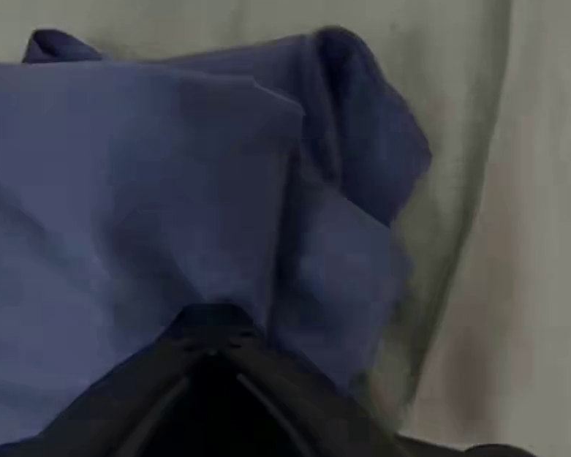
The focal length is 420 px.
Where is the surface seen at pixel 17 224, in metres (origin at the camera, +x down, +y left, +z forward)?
(0.002, 0.084, 0.113)

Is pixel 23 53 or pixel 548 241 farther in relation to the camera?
pixel 23 53

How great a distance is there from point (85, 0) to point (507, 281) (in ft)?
0.79

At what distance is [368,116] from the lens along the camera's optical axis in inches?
4.83

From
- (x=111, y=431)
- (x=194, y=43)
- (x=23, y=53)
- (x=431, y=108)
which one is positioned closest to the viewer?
(x=111, y=431)

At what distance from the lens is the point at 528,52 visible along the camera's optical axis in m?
0.12

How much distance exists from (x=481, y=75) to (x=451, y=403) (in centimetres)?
10.3

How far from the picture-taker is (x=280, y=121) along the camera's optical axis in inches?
4.37

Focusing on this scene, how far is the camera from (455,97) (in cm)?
12.8

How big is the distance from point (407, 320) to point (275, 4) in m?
0.13

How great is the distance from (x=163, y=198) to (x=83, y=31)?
14.0 centimetres

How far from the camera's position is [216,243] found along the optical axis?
0.11 metres

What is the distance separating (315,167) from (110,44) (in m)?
0.13

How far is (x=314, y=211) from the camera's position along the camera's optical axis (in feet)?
0.38

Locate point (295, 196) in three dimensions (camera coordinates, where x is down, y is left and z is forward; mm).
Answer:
(-9, -3, 116)

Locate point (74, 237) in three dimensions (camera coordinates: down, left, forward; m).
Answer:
(0.004, 0.061, 0.111)

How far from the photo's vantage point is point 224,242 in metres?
0.11

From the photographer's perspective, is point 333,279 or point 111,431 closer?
point 111,431

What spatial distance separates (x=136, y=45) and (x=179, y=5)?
0.03 m

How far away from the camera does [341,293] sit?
0.12 metres

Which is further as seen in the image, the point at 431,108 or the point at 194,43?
the point at 194,43

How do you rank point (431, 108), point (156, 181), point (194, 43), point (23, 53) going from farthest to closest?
point (23, 53)
point (194, 43)
point (431, 108)
point (156, 181)

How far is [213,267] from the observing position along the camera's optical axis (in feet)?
0.36
